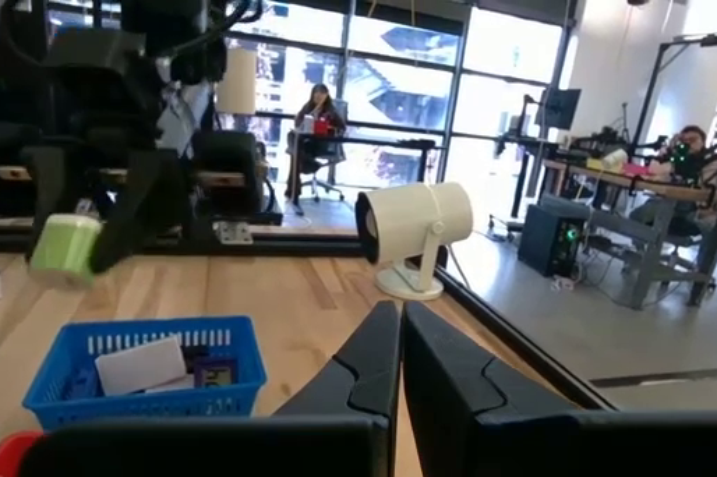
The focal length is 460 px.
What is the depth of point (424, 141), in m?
4.285
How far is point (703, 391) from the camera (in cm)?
210.2
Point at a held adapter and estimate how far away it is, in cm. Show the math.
Pixel: (64, 241)
Edge pixels: (61, 270), (73, 213)
Size in the image = √((73 - 61)² + (270 - 213)²) = 58 px
True size ≈ 3.3 cm
Distance from the camera = focal length · true size / size in the image = 460 · 3.3 / 58 = 26.2 cm
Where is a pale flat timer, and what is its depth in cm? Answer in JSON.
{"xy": [142, 364], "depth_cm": 36.7}
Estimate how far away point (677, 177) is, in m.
2.933
